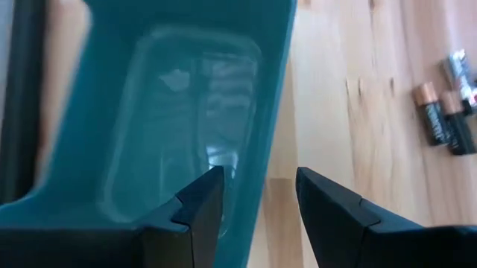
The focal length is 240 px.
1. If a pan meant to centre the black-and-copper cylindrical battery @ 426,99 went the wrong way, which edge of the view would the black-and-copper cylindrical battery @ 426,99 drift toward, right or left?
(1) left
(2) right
(2)
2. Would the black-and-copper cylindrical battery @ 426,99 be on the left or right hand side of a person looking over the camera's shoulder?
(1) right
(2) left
(1)
